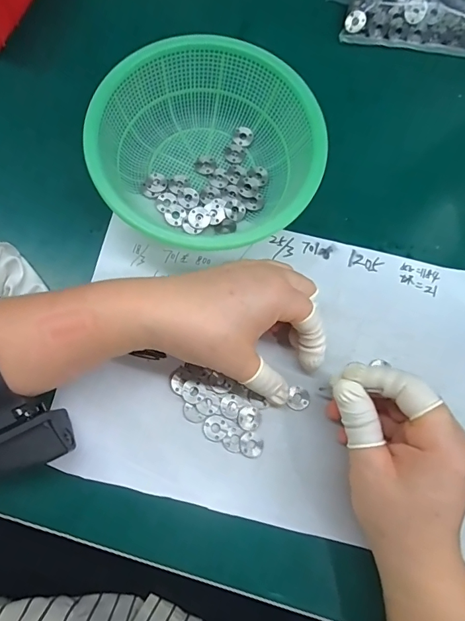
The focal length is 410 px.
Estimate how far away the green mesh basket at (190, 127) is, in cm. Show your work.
Endpoints: (83, 141), (327, 141)
True size ≈ 18.0 cm
Size in the image = 327 − 83 = 244 px
Distance from the camera = focal length × true size ÷ size in the image = 410 × 18.0 ÷ 244 = 30.2 cm
